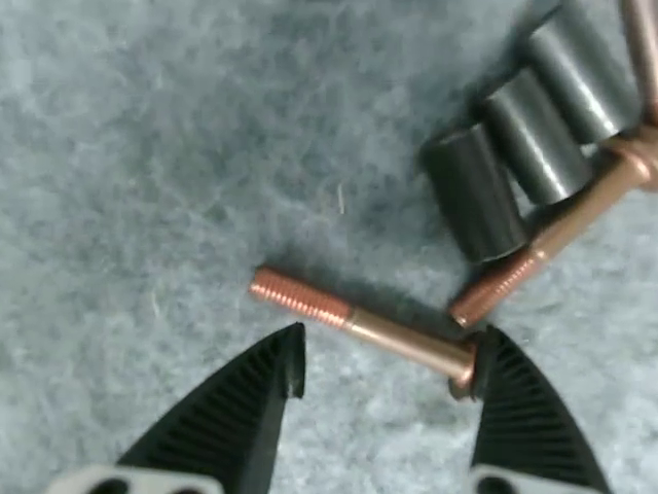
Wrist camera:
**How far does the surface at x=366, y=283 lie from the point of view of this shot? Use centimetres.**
13.3

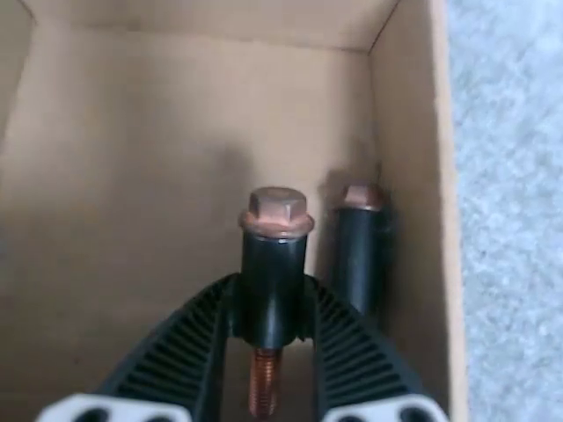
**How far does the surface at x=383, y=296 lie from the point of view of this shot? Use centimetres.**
15.1

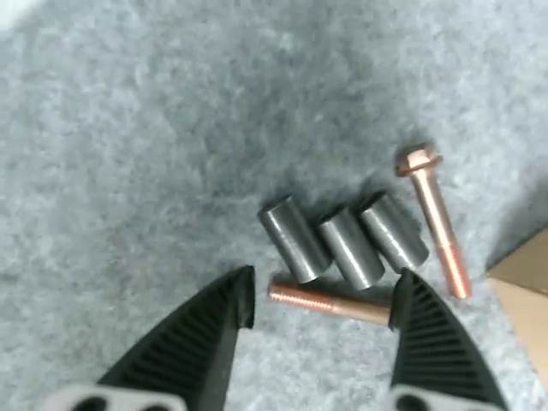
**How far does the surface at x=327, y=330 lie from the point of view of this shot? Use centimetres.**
17.7

